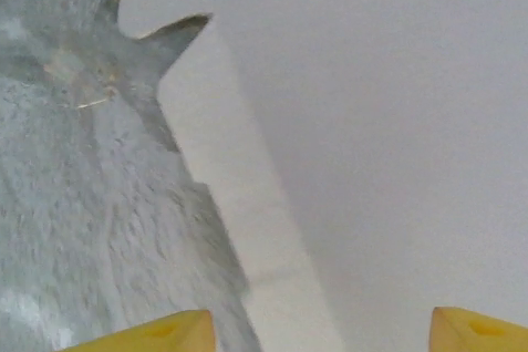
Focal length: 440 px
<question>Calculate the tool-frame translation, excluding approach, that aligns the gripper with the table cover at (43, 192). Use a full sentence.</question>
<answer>The offset is 8.4 cm to the left and 0.9 cm up.</answer>
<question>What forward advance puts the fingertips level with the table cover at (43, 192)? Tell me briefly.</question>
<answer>Close to 4.6 cm.</answer>
